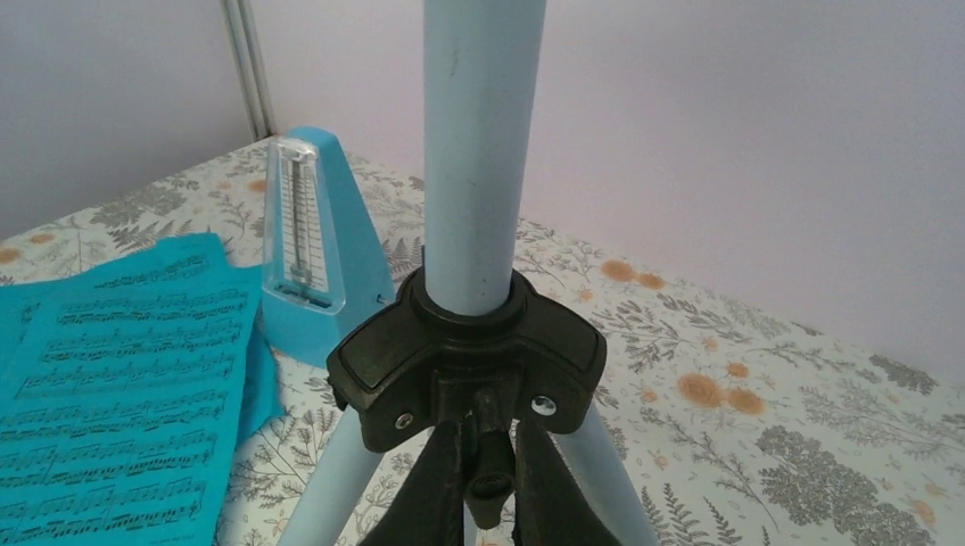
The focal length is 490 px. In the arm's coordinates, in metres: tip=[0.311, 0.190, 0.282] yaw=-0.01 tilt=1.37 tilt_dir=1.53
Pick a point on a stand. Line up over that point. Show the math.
Stand: pixel (473, 357)
Spot straight below the gripper: (493, 456)
Offset right in the picture ≈ -0.005 m
Offset up in the picture ≈ 0.018 m
Picture right, in the arm's axes = (cos(yaw), sin(yaw)) = (cos(-0.01), sin(-0.01)) = (1.000, -0.010)
Picture up, in the arm's axes = (-sin(yaw), cos(yaw)) = (0.010, 1.000)
Move = offset right × picture right + offset up × picture up = -0.005 × (1.000, -0.010) + 0.018 × (0.010, 1.000) = (-0.005, 0.018) m
Goal = tip + move = (0.311, 0.190) + (-0.005, 0.018) = (0.306, 0.208) m
Distance to move = √((-0.005)² + 0.018²) = 0.019 m
Already lined up (within 0.02 m)? 0.019 < 0.02, so yes
